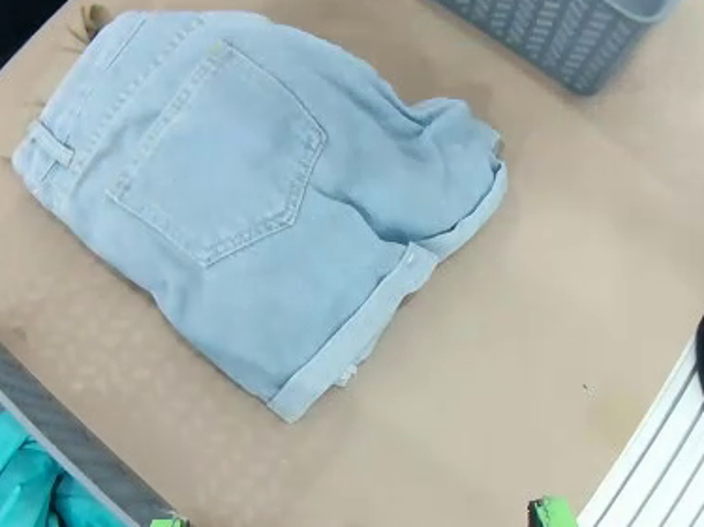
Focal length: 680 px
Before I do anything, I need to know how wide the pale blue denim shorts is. 8.1 in
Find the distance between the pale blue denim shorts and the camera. 16.4 in
